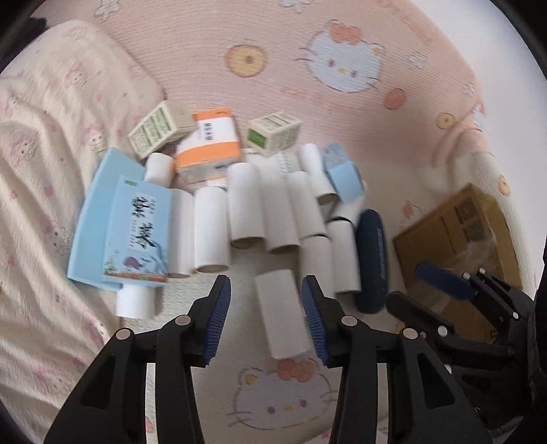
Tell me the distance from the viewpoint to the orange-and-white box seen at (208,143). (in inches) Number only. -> 9.8
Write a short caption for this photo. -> White tubes and small boxes on patterned fabric
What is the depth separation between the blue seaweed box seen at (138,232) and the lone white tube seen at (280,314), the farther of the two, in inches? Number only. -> 2.1
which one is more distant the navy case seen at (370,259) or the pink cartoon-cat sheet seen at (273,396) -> navy case
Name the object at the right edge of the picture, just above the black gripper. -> A brown cardboard box
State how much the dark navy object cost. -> Can't tell from the photo
